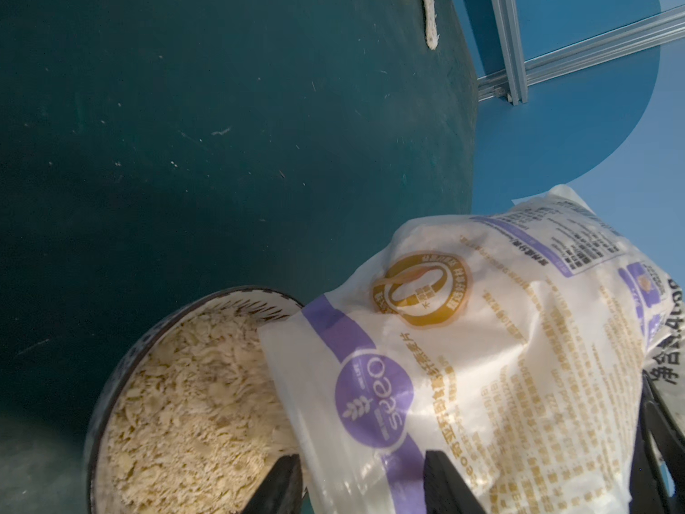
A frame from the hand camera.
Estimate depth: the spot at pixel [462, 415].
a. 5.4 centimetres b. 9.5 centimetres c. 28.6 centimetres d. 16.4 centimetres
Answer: b
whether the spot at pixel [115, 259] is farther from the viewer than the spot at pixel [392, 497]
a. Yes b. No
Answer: a
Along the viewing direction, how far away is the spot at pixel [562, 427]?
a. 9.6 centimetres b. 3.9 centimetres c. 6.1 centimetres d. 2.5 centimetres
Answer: a
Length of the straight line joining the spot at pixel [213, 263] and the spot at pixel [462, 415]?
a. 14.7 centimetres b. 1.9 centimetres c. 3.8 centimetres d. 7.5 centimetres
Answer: a
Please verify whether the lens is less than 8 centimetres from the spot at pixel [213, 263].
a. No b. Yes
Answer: a
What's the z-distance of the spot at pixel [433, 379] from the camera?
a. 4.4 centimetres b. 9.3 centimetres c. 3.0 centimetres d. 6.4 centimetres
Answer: b
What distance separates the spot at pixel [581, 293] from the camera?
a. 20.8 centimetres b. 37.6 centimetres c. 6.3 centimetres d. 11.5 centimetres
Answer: d
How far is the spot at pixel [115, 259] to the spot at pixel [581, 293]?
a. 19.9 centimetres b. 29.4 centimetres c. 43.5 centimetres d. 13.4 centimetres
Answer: a
